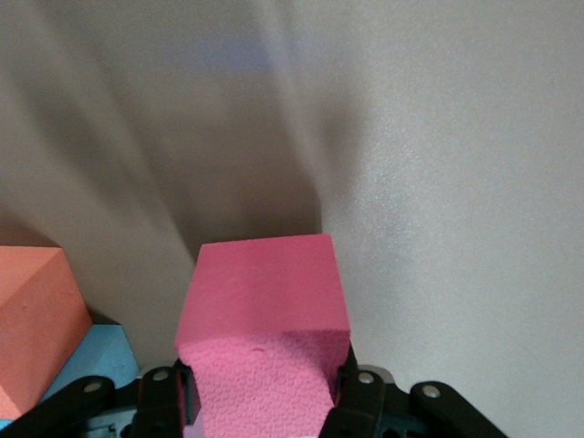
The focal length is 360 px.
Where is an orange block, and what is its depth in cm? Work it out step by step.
Position in the image: (46, 321)
Endpoints: (46, 248), (46, 390)
Size in pixels = 390 - 248 = 142 px
Actual size: about 7.4 cm
Distance from the camera = focal length * actual size / size in pixels = 360 * 7.4 / 142 = 18.8 cm
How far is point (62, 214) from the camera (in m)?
0.180
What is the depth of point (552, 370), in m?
0.228
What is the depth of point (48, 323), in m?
0.184
